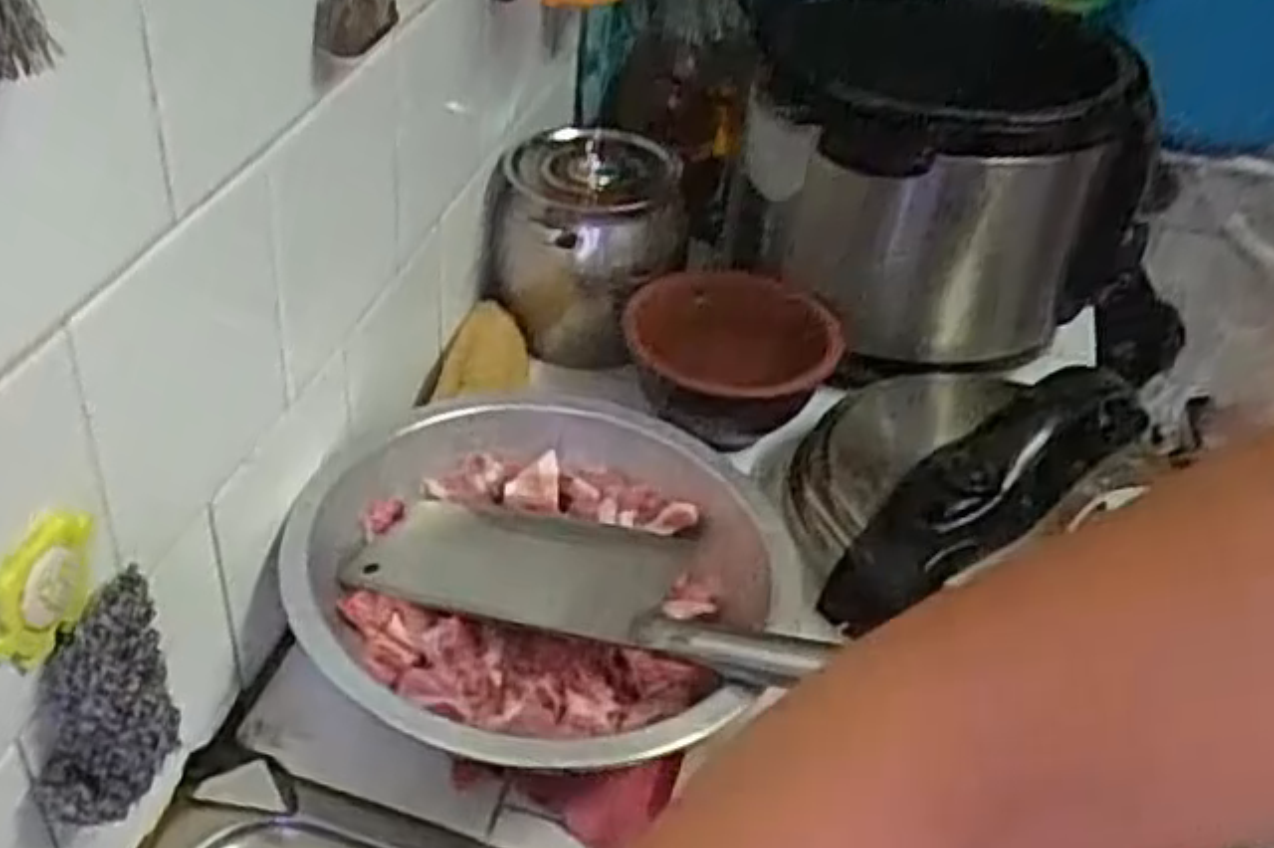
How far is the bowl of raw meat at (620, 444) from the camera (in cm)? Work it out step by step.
Edge pixels: (279, 581), (805, 581)
Physical size: about 30.2 cm
Size in the image = 805 - 279 = 526 px
Focal length: about 1210 px
Depth = focal length * physical size / size in the image = 1210 * 30.2 / 526 = 69.5 cm
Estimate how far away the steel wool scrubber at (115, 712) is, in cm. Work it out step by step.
Edge pixels: (117, 572), (112, 823)
Physical size: about 10.2 cm
Size in the image = sqrt((117 - 112)^2 + (823 - 572)^2) = 251 px
Depth = focal length * physical size / size in the image = 1210 * 10.2 / 251 = 49.2 cm
